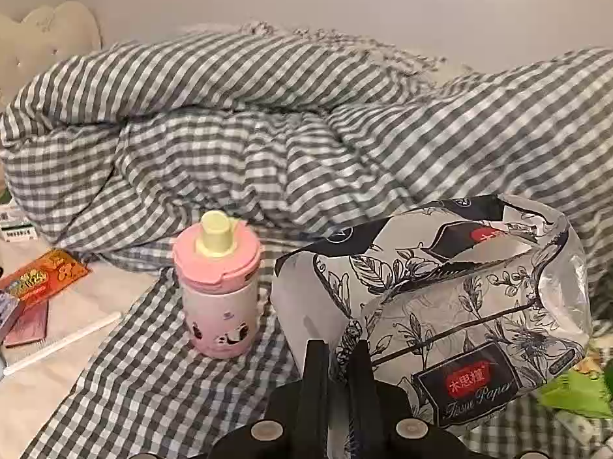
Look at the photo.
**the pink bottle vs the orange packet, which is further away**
the orange packet

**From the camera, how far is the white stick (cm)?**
38.3 cm

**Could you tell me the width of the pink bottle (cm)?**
7.2 cm

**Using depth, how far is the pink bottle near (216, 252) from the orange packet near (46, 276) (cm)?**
34.1 cm

